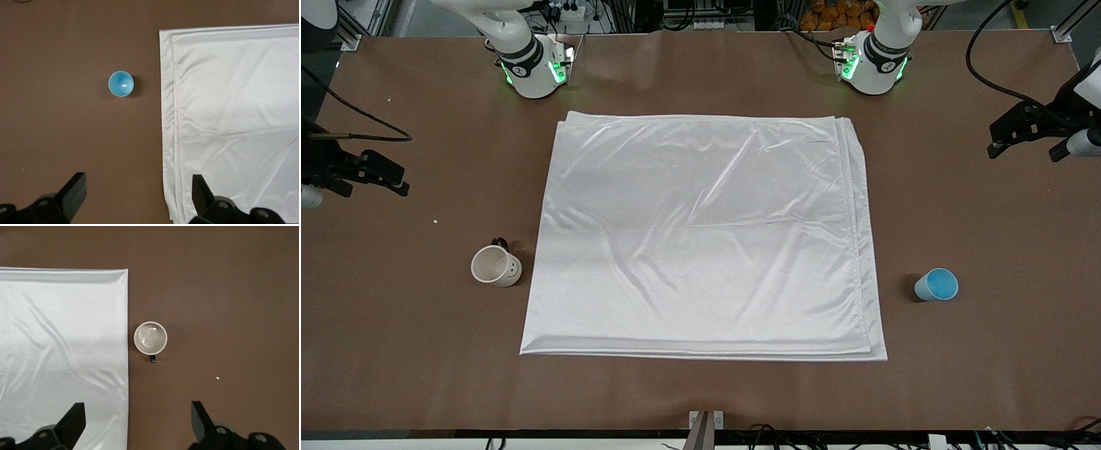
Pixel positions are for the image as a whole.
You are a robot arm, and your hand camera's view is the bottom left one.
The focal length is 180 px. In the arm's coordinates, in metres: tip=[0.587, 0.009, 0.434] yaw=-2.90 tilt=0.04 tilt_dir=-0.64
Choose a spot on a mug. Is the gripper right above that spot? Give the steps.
Mug: pixel (150, 338)
Spot straight below the gripper: (149, 345)
Gap right in the image: about 0.005 m
Gap up in the image: about 0.024 m
Image right, in the arm's axes = (cos(yaw), sin(yaw)) = (cos(-2.90), sin(-2.90)) = (-0.971, -0.239)
Image up, in the arm's axes = (-sin(yaw), cos(yaw)) = (0.239, -0.971)
Move = gap right * image right + gap up * image up = 0.005 * (-0.971, -0.239) + 0.024 * (0.239, -0.971) = (0.001, -0.024) m
New position = tip + move = (0.587, 0.009) + (0.001, -0.024) = (0.588, -0.015) m
Distance to move = sqrt(0.001^2 + (-0.024)^2) = 0.024 m
Lined up (within 0.02 m)? 0.024 >= 0.02, so no
